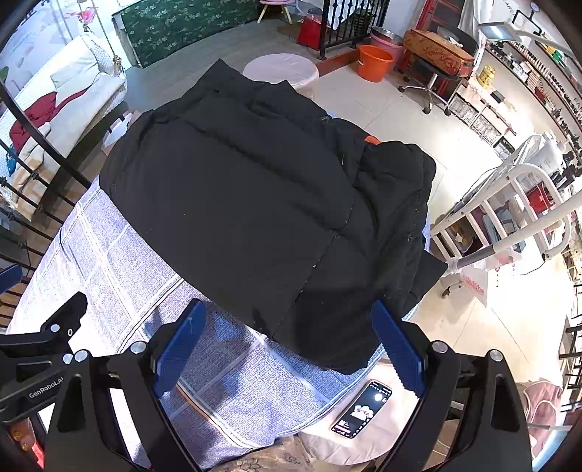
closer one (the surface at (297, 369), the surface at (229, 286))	the surface at (229, 286)
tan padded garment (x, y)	no tan padded garment in this image
